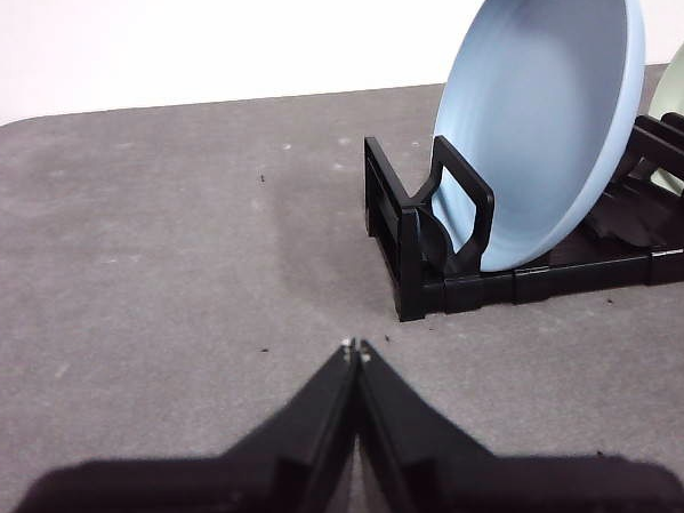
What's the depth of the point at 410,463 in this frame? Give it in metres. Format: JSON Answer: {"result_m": 0.070}
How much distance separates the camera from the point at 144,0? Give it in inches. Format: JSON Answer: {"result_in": 25.9}
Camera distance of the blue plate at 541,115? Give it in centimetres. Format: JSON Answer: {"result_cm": 32.5}
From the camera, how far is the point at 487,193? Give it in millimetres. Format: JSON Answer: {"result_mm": 299}
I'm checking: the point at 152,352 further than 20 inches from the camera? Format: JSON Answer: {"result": false}
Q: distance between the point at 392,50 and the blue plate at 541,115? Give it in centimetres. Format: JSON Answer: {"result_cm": 45.6}
